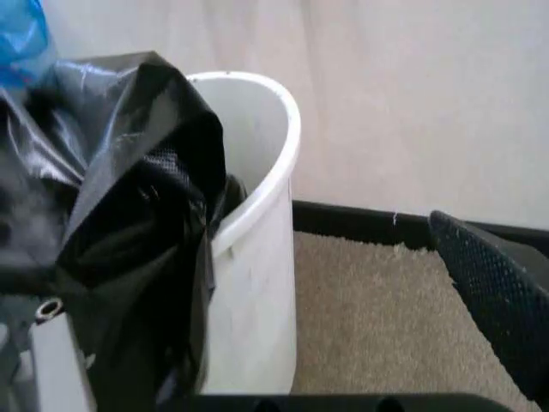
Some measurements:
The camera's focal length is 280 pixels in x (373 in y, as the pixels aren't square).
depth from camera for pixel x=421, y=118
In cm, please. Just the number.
38.5
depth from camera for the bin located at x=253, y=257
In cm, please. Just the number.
20.4
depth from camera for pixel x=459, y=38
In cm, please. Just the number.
32.8
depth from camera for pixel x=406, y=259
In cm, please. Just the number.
46.8
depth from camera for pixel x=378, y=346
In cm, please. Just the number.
39.1
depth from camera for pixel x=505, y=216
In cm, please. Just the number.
40.7
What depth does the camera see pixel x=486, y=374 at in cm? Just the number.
34.4
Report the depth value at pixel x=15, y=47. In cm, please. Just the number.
50.5
